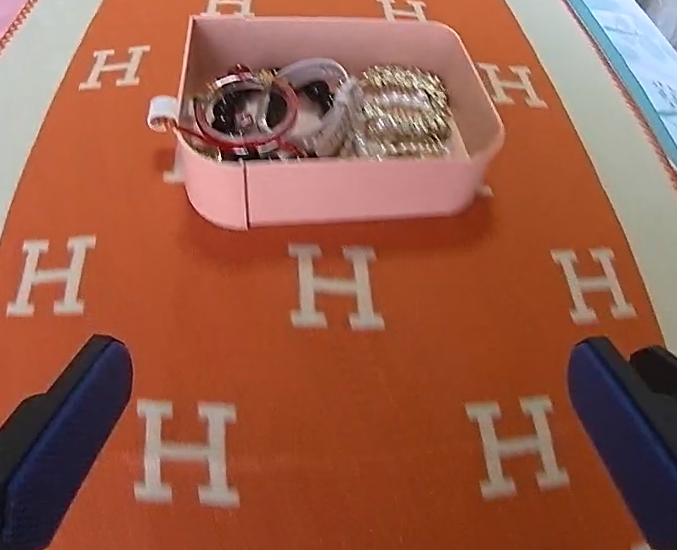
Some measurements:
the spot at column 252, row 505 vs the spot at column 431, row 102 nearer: The spot at column 252, row 505.
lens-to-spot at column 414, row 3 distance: 0.456 m.
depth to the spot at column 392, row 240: 0.313 m.
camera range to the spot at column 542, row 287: 0.305 m.
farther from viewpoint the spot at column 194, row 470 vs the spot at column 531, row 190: The spot at column 531, row 190.
